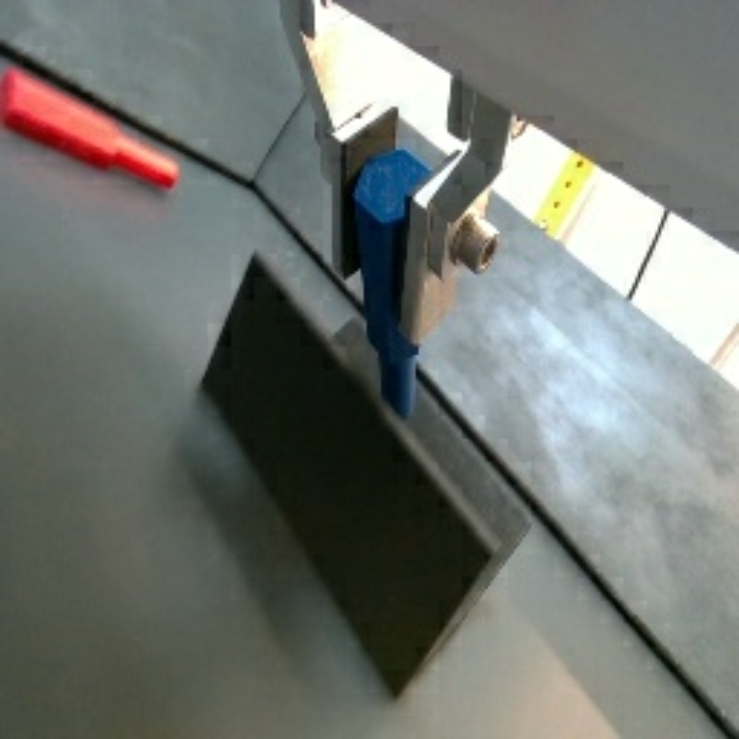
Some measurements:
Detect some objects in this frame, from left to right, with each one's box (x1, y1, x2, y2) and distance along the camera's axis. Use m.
1. red plastic peg: [0, 69, 179, 188], 0.241 m
2. black rectangular block: [205, 257, 502, 693], 0.139 m
3. yellow perforated strip: [534, 153, 595, 237], 0.498 m

